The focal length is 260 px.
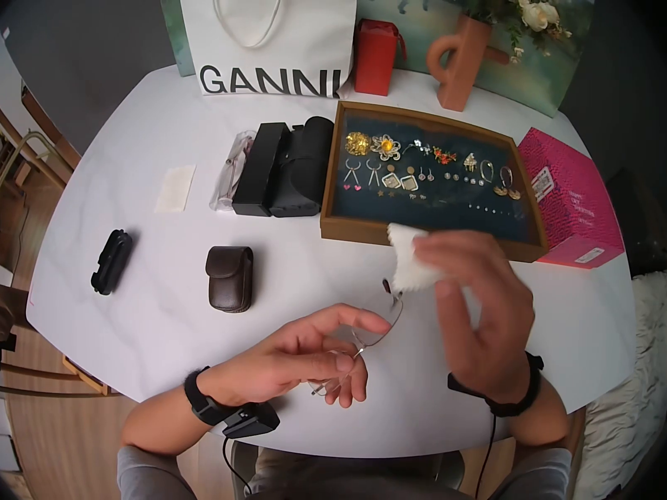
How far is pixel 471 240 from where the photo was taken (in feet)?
0.503

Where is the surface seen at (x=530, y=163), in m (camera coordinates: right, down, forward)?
(0.355, -0.152, 0.339)

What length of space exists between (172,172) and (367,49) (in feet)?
1.460

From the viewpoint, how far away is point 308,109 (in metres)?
0.448

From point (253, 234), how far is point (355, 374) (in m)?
0.235

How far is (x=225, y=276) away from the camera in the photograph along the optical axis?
27.8cm

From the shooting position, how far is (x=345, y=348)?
210 mm

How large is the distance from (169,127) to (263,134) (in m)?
0.279

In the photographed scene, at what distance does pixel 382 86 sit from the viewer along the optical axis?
46.1cm

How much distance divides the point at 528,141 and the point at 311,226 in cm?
42.6

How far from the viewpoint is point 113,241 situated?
0.315m

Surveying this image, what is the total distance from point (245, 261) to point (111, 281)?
0.845ft

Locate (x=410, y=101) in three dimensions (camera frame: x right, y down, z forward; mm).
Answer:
(174, -324, 477)

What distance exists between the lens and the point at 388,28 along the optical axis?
378 mm

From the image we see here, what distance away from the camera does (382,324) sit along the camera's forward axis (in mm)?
206

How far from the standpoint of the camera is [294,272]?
326 mm

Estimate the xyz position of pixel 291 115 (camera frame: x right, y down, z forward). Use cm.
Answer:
(-7.8, -25.5, 43.5)
